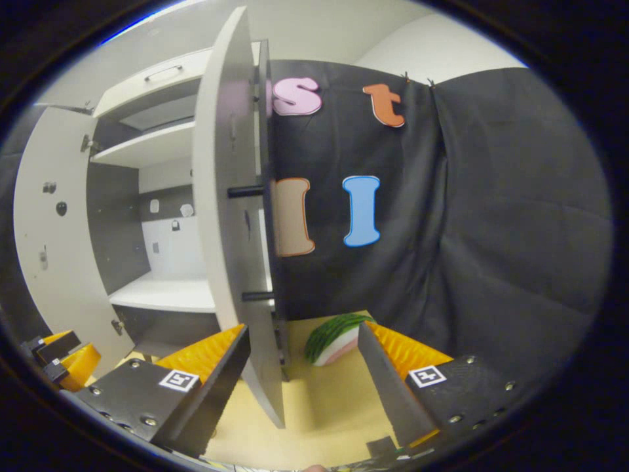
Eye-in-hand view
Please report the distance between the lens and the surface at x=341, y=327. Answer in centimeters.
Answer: 54.0 cm.
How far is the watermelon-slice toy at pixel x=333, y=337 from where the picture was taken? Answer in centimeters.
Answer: 52.0 cm.
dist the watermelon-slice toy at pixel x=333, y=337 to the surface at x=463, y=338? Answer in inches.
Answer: 27.3 in.
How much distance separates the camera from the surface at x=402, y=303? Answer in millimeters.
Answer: 884 mm.
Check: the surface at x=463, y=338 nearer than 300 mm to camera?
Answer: No.
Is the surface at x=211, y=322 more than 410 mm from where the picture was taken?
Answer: Yes.
